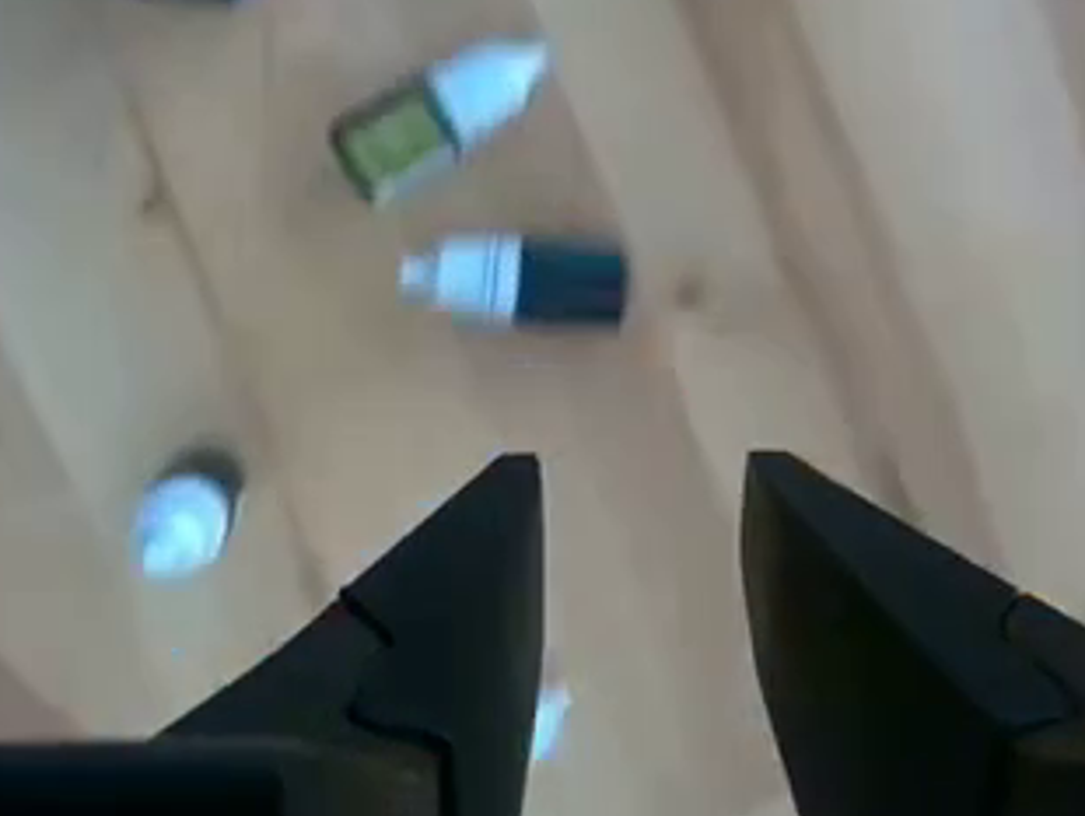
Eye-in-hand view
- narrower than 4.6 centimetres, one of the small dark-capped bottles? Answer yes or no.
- Yes.
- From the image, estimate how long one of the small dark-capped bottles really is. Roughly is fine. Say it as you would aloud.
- Five centimetres.
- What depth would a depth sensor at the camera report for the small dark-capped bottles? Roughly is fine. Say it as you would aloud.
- Twenty-four centimetres.
